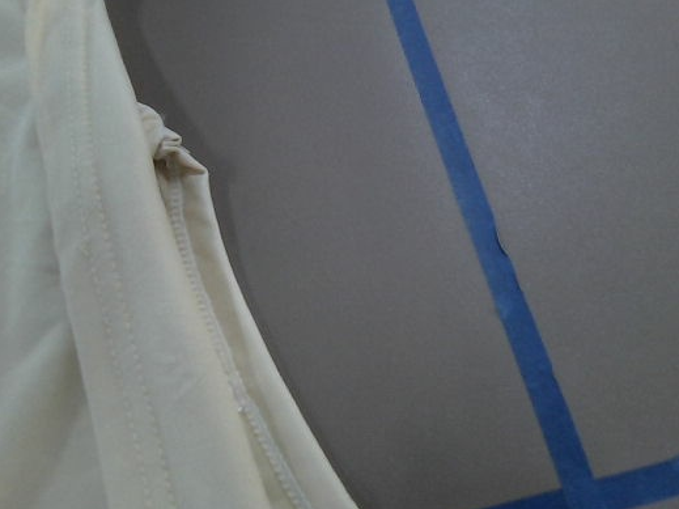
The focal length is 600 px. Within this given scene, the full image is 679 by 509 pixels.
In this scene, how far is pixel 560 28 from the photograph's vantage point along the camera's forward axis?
228 millimetres

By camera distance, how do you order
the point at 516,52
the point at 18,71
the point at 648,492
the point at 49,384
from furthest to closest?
the point at 18,71 > the point at 516,52 > the point at 49,384 > the point at 648,492

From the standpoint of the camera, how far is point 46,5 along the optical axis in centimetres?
24.4

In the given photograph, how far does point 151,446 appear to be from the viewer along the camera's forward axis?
0.606ft

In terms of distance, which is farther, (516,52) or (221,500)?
(516,52)

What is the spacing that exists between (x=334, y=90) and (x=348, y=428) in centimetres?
12.4

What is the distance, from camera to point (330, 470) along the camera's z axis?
183 millimetres

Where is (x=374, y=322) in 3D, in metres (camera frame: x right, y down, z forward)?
(0.012, 0.023, 0.199)

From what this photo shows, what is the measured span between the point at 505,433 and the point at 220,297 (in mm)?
103

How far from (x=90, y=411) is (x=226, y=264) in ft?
0.21

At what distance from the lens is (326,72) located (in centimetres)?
23.5

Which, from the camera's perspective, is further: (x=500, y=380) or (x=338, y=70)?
(x=338, y=70)

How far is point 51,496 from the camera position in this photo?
0.635 ft

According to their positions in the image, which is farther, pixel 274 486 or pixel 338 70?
pixel 338 70

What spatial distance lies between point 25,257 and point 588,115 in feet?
0.69

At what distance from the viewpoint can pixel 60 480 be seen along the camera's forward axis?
195mm

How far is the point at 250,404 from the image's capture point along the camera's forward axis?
19.4cm

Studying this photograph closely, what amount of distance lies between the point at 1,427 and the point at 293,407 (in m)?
0.10

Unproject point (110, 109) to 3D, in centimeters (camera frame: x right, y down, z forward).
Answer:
(-8.2, -5.2, 22.0)

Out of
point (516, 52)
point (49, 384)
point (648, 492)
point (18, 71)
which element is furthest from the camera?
point (18, 71)

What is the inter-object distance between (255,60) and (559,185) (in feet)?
0.41

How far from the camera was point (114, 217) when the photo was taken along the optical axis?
0.678 feet

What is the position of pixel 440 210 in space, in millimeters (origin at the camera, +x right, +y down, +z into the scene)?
(35, -15, 210)
